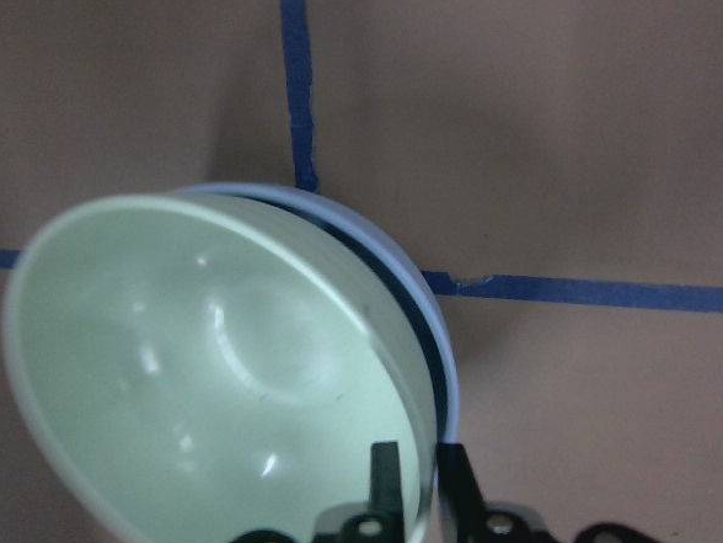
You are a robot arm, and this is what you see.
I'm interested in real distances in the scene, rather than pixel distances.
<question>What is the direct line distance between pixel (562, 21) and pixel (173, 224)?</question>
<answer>about 0.137 m</answer>
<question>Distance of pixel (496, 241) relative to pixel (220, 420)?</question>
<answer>about 0.125 m</answer>
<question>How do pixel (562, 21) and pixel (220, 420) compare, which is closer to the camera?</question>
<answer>pixel (562, 21)</answer>
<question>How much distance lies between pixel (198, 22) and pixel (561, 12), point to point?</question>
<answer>about 0.123 m</answer>
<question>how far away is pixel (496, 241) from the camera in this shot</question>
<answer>about 0.206 m</answer>
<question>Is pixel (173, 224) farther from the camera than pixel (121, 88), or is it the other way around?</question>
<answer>pixel (121, 88)</answer>
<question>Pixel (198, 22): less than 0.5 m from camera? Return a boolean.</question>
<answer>true</answer>
